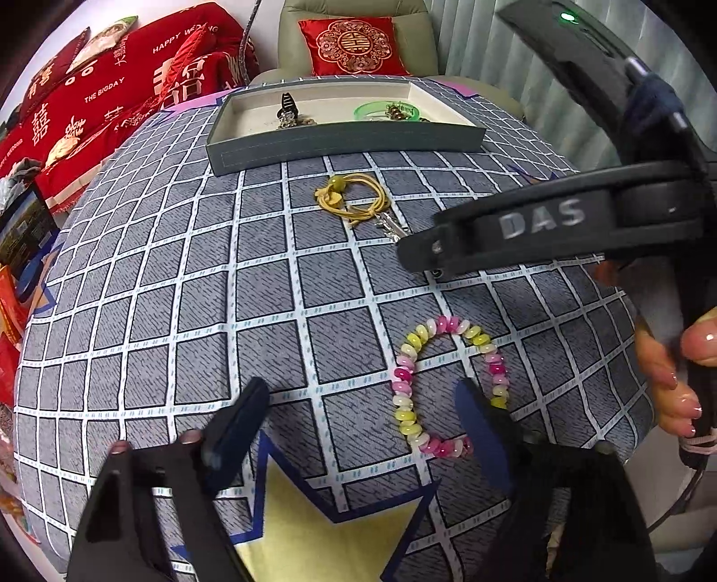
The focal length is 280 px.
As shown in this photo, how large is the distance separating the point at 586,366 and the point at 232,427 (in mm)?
204

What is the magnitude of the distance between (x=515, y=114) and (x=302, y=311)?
42.50 inches

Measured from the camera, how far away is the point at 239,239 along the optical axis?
173 millimetres

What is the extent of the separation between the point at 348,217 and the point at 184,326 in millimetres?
128

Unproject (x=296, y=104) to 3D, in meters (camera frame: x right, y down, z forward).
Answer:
(-0.096, -0.300, 0.321)

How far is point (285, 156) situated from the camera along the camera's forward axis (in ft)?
0.73

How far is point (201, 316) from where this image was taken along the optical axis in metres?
0.14

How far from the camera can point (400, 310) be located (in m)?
0.15

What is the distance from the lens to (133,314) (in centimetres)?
13.7

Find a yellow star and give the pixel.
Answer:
(322, 537)

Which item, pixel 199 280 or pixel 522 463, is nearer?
pixel 522 463

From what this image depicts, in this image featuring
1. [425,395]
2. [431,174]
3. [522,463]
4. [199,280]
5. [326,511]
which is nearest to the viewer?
[522,463]

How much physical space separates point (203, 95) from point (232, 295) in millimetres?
969

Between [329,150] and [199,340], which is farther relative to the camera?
[329,150]

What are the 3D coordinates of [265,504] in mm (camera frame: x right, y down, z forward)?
(-43, 89, 95)

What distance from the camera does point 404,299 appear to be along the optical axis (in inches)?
6.14

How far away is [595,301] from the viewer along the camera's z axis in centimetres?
16.9
